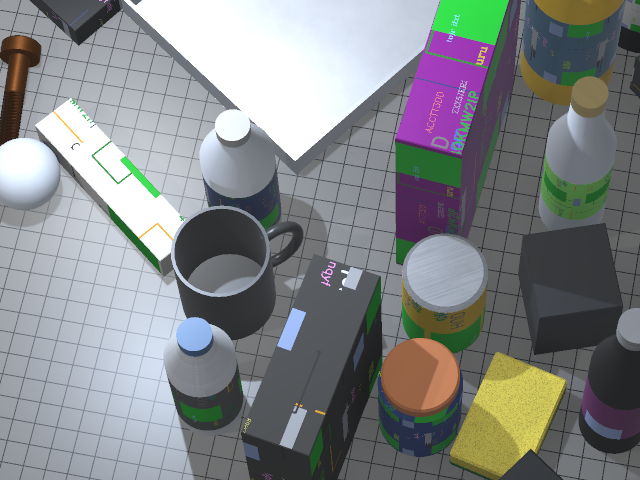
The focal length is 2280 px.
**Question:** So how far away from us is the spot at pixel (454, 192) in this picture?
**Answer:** Roughly 6.2 ft from the viewpoint.

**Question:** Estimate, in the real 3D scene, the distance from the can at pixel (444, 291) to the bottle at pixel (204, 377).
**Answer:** Straight line: 0.7 ft.

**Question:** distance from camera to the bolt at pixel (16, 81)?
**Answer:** 7.0 ft.

